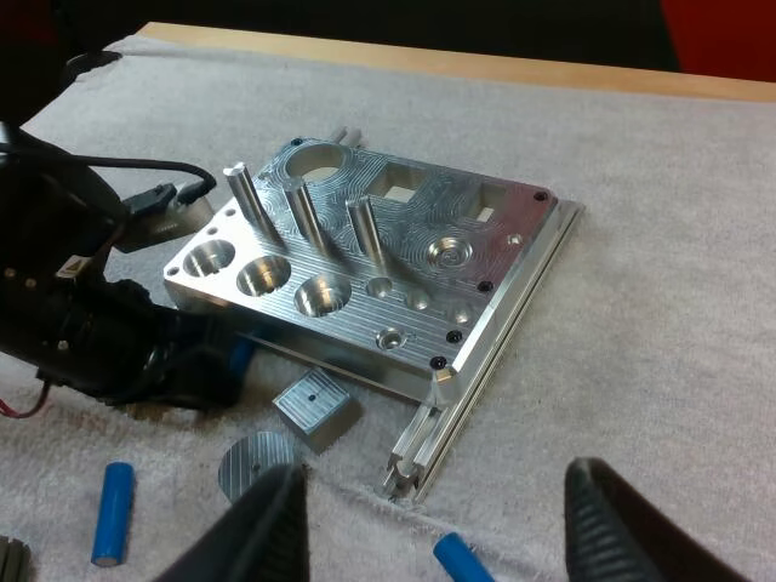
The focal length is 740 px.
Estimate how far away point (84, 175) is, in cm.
41.8
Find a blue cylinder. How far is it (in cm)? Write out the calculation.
Pixel: (112, 530)
Endpoints: (100, 512), (129, 516)
Span in the image = sqrt((129 - 100)**2 + (516 - 512)**2) = 29 px
Actual span ~ 1.8 cm
Depth = focal length * actual span / span in the image = 740 * 1.8 / 29 = 45.9 cm
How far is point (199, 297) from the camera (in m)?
0.537
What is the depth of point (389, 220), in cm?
54.8
